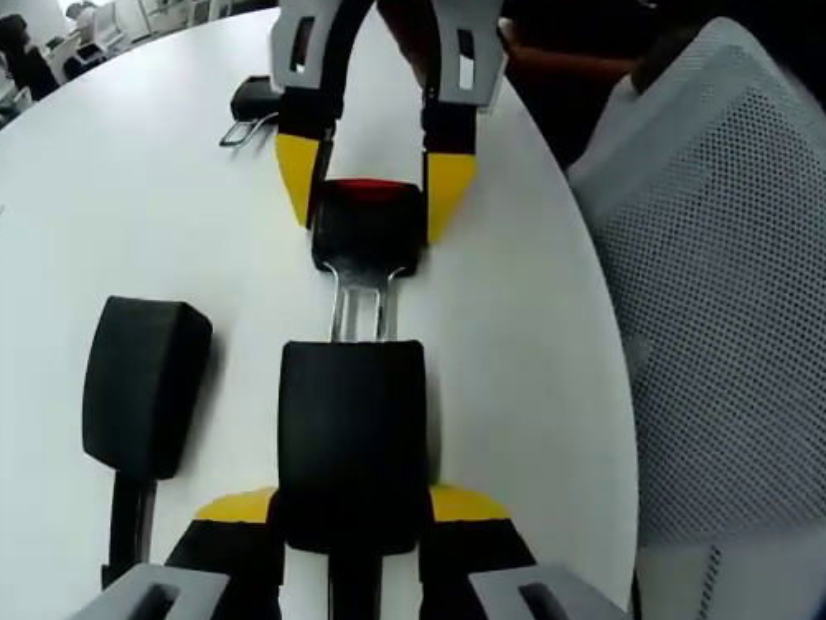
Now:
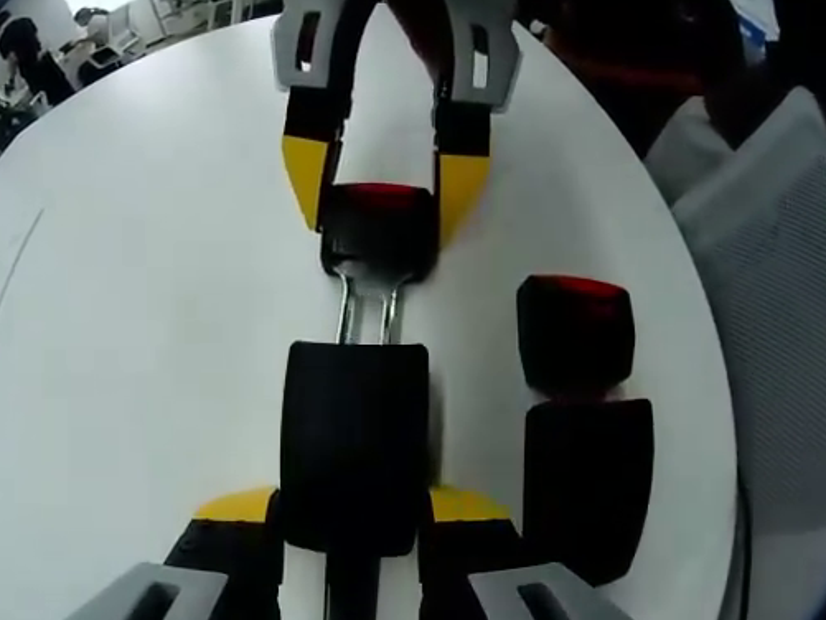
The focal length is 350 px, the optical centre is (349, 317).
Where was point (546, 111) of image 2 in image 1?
hidden
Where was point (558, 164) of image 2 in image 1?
hidden
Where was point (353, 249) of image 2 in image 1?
moved
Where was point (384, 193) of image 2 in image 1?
moved
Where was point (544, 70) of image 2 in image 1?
hidden
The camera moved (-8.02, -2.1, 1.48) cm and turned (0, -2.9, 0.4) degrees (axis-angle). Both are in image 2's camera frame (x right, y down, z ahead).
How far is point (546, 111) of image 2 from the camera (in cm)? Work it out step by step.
Match in image 1: hidden, so can't triangulate
Depth by eye ≈ 21.7 cm
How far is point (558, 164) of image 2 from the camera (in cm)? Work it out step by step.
Match in image 1: hidden, so can't triangulate
Depth by eye ≈ 18.9 cm
